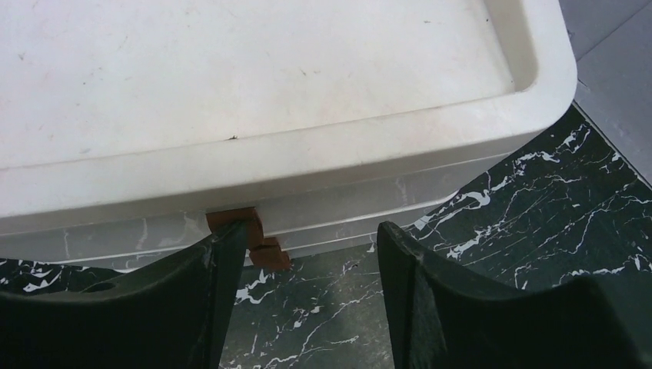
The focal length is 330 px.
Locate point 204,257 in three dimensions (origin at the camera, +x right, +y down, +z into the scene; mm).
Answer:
(-37, 21, 100)

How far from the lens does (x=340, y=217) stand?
199 mm

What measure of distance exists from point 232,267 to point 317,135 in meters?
0.062

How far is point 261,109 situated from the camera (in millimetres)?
122

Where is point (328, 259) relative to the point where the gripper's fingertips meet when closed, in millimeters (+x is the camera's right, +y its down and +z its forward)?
(10, 56, 196)

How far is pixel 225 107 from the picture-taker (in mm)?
122

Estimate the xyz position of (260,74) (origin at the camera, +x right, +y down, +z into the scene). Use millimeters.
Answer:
(-25, -43, 126)

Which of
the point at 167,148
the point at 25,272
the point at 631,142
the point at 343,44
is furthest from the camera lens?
the point at 631,142

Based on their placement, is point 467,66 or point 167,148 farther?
point 467,66

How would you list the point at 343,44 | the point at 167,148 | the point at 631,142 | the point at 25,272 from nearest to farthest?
the point at 167,148 → the point at 343,44 → the point at 25,272 → the point at 631,142

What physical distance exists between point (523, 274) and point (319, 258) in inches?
8.47

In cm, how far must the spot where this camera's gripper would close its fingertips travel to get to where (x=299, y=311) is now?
20.9

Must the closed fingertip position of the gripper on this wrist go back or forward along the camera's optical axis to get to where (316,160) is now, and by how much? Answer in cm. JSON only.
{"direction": "back", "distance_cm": 4.0}

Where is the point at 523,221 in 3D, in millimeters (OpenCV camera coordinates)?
(217, 37, 364)

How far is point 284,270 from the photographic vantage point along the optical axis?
13.35 inches

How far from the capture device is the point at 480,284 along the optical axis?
7.6 cm

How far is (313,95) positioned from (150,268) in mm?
79

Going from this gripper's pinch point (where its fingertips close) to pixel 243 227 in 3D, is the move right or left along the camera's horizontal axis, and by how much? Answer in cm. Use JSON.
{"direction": "left", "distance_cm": 2.8}

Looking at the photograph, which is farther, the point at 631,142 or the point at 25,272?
the point at 631,142

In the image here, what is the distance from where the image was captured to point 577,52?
1.338ft

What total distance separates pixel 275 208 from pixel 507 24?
121mm

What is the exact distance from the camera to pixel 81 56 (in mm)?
125

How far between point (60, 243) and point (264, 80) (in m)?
0.115

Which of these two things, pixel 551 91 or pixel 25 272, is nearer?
pixel 551 91

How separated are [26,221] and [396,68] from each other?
0.456 ft

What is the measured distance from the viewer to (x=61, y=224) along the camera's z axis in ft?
0.373

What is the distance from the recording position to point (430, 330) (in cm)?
7.7
